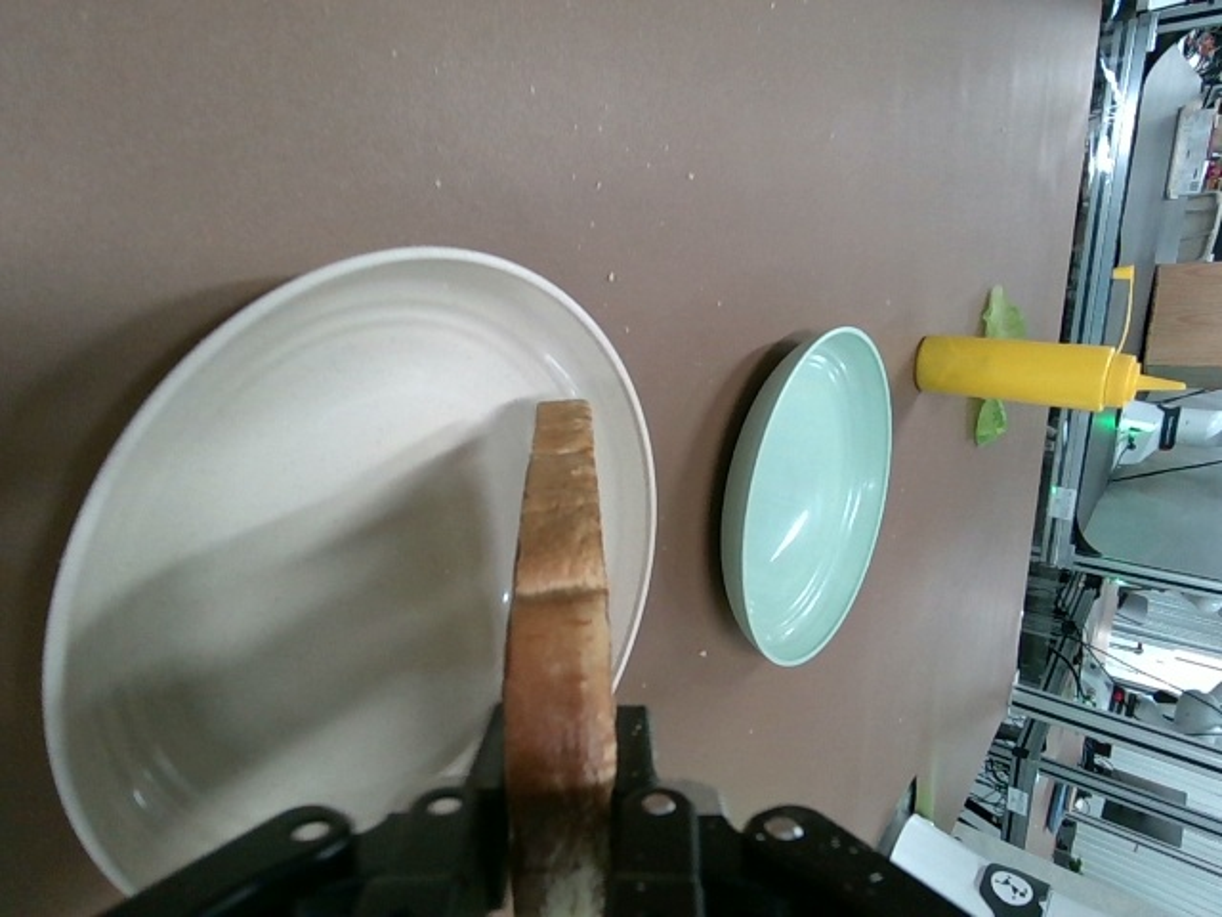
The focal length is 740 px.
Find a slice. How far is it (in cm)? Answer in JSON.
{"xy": [558, 575], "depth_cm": 14.0}
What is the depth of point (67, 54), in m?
0.15
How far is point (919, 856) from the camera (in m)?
0.78
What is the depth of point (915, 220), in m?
0.57
